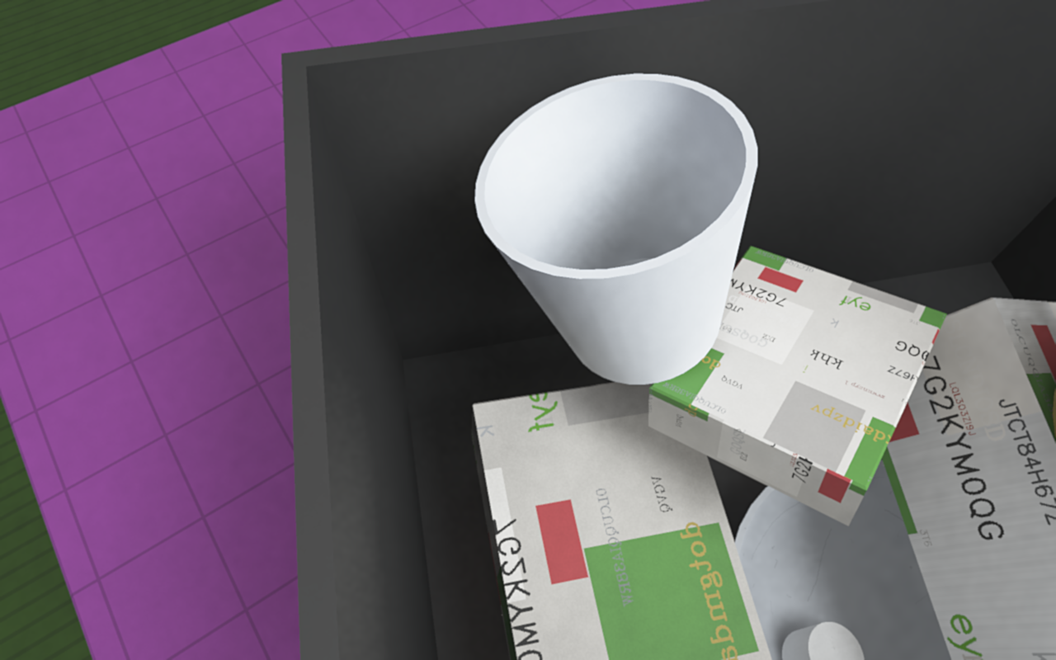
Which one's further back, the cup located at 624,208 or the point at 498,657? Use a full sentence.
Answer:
For the cup located at 624,208 versus the point at 498,657, the deeper object is the point at 498,657.
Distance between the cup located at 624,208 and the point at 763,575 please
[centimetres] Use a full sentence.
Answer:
Measured in 3D, the distance from the cup located at 624,208 to the point at 763,575 is 20.8 cm.
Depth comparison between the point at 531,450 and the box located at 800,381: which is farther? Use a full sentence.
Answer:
Comparing how far the point at 531,450 and the box located at 800,381 are from the camera, the farther is the point at 531,450.
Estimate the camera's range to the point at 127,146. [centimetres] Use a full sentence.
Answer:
Along the camera's viewing axis, the point at 127,146 is 51.8 cm out.
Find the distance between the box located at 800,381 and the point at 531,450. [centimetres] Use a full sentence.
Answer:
As the crow flies, the box located at 800,381 to the point at 531,450 is 11.8 cm.
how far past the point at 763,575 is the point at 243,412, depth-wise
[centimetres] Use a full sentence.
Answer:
The difference in camera distance, the point at 243,412 minus the point at 763,575, is 5.7 cm.
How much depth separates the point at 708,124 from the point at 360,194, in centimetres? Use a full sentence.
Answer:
Subtracting the depth of the point at 708,124 from that of the point at 360,194 gives 7.3 cm.
